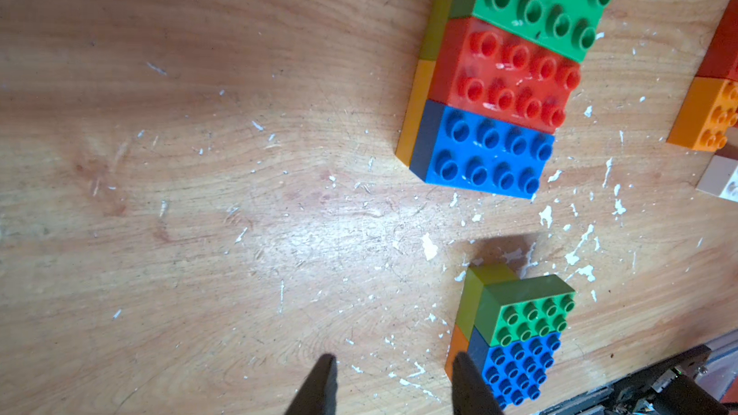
State whether the orange brick near column 715, row 95 lies to the right or left of the lime brick near column 481, row 275 as seen in the image.

right

In the wrist camera image, which vertical direction is the lime brick near column 481, row 275 from the orange brick near column 715, row 95? Reply with down or up.

down

